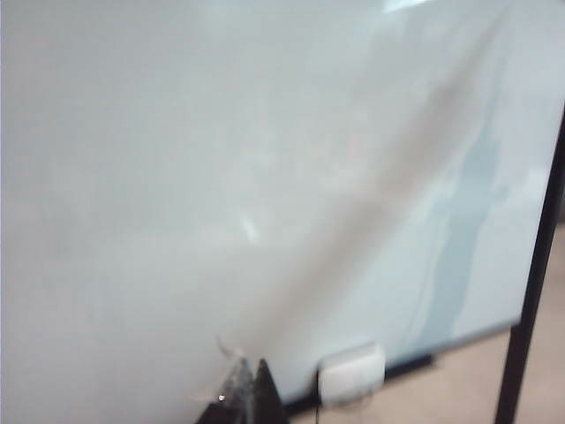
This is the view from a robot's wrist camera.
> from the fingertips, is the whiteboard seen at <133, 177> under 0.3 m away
No
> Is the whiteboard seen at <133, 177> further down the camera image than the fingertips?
No
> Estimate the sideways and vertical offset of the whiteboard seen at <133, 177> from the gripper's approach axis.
0.174 m left and 0.108 m down
